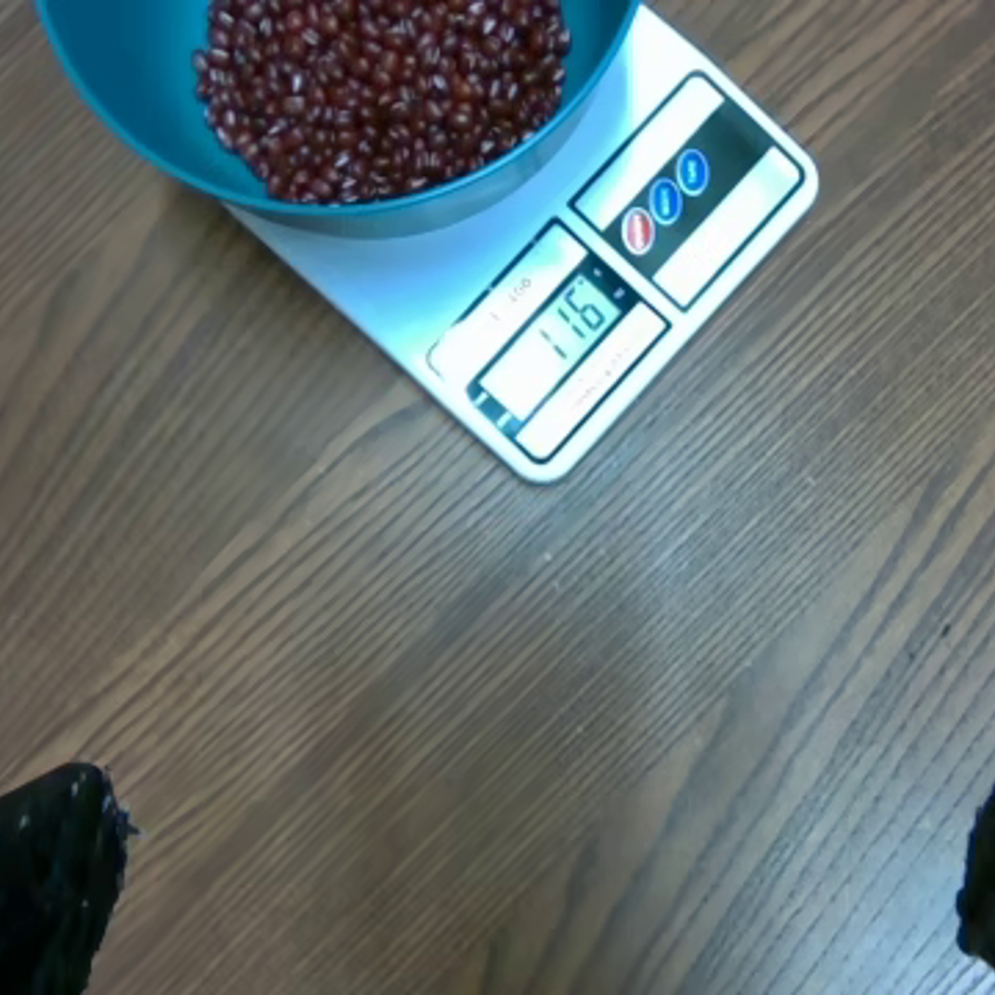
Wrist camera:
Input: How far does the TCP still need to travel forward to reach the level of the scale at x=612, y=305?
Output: 24.0 centimeters.
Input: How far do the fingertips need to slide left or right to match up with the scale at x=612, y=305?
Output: Right 1.8 centimeters.
